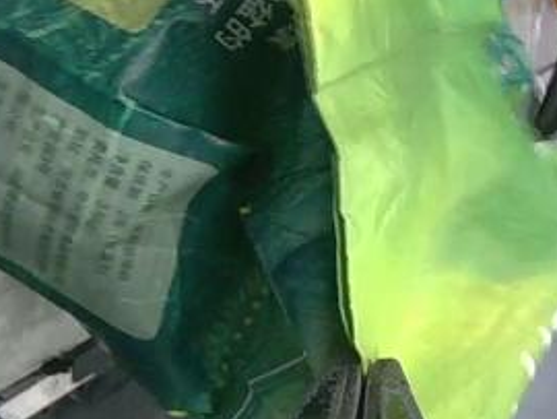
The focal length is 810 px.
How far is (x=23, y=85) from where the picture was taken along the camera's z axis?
0.508 feet

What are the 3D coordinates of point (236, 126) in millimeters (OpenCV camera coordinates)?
(-7, -15, 156)

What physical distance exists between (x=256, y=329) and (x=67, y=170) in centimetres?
4.7

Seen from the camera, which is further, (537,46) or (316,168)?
(537,46)

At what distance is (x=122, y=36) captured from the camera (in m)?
0.153

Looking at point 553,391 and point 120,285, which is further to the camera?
point 553,391

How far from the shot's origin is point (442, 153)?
169mm

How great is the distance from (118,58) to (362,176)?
1.90 inches

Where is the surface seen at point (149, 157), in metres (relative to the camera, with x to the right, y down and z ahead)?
(-0.022, -0.009, 0.150)

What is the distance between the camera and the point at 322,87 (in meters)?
0.131

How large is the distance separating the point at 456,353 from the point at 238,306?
4.6 cm

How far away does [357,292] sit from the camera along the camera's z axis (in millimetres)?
139

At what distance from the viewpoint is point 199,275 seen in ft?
0.530

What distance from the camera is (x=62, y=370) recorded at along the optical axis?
0.899 ft

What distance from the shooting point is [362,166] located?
0.141 metres

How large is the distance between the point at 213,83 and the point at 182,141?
1.3 cm

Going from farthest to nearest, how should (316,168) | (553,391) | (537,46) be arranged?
(553,391), (537,46), (316,168)

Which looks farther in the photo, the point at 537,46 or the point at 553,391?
the point at 553,391

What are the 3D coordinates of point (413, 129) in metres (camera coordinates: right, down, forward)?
(0.027, -0.016, 0.157)

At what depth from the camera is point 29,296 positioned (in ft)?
0.862

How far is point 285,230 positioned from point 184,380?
4.3 cm

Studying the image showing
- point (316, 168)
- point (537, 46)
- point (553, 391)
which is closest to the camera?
point (316, 168)
